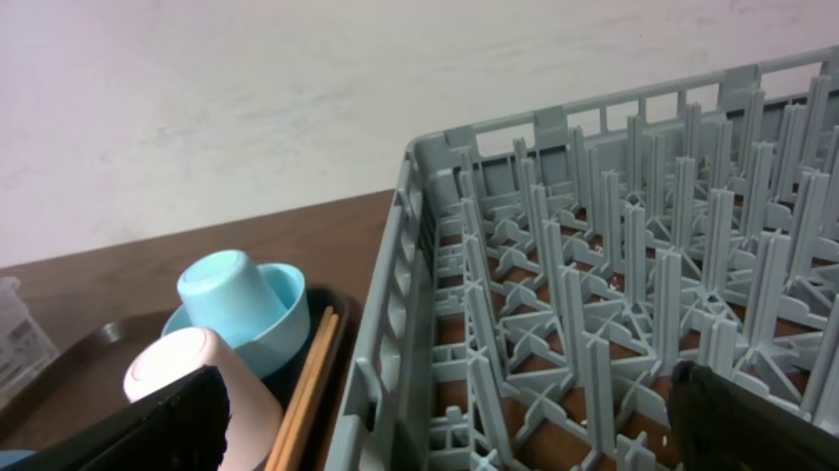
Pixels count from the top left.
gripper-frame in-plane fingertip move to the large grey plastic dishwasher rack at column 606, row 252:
right 14.0 cm / down 9.4 cm
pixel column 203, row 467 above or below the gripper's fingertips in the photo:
below
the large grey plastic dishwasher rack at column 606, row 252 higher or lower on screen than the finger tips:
higher
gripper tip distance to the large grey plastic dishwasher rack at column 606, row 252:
31.7 cm
